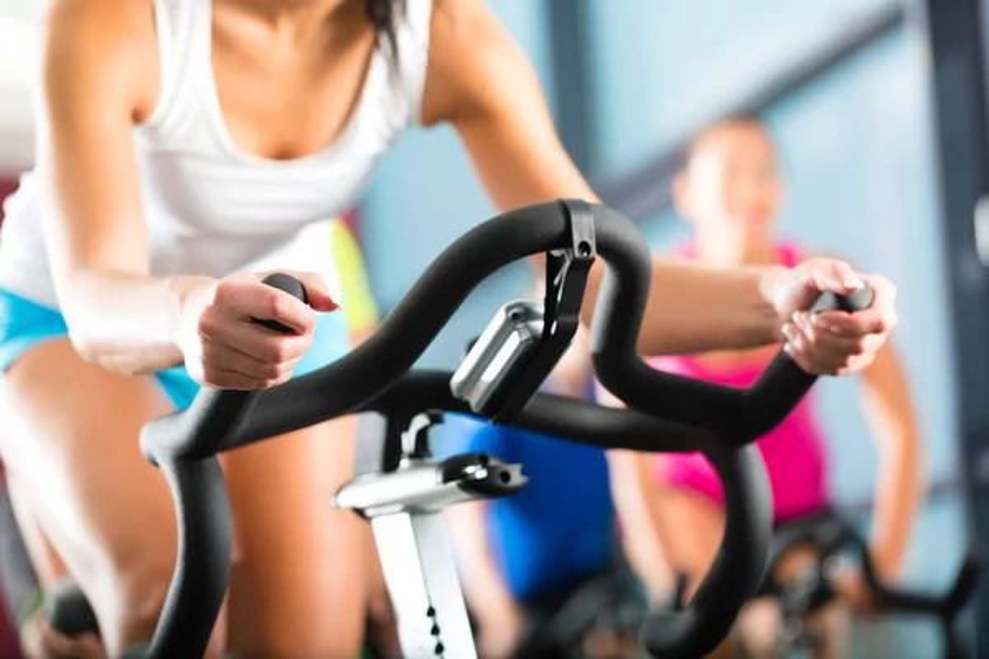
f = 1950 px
Prompt: Need depth of the handlebar grip near column 790, row 374 from the camera.
Response: 1.74 m

Prompt: Before I do anything, I need to know how wide the handlebar grip near column 790, row 374 is.
Response: 0.04 m

Prompt: How much is the distance from the handlebar grip near column 790, row 374 to the black foam grip near column 210, row 407?
Response: 0.52 m

Prompt: Is the black foam grip near column 210, row 407's width under 0.08 m? Return a boolean.
Response: True

Prompt: What distance is the black foam grip near column 210, row 407 from the camera at?
Response: 1.59 m

